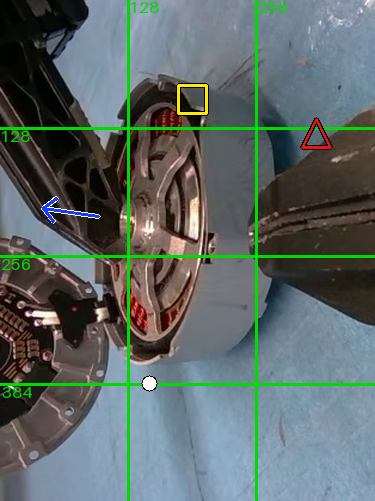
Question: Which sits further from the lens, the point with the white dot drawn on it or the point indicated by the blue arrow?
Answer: point with the white dot drawn on it

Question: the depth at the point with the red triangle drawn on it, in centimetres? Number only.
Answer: 14.3

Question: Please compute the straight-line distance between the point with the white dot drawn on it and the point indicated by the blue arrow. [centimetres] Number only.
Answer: 10.7

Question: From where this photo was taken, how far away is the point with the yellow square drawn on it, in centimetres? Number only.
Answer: 14.2

